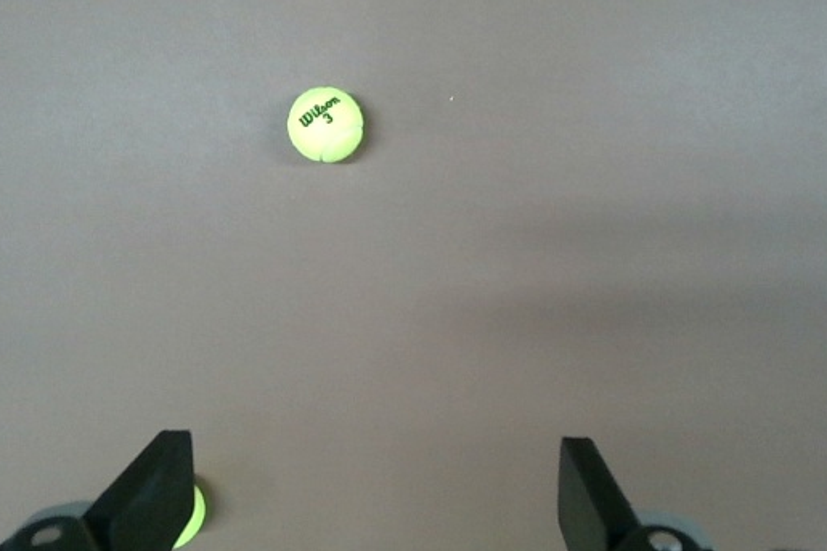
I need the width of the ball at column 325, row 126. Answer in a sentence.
The width of the ball at column 325, row 126 is 7 cm.
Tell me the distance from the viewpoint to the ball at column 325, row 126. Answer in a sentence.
From the viewpoint of this photo, the ball at column 325, row 126 is 55 cm away.
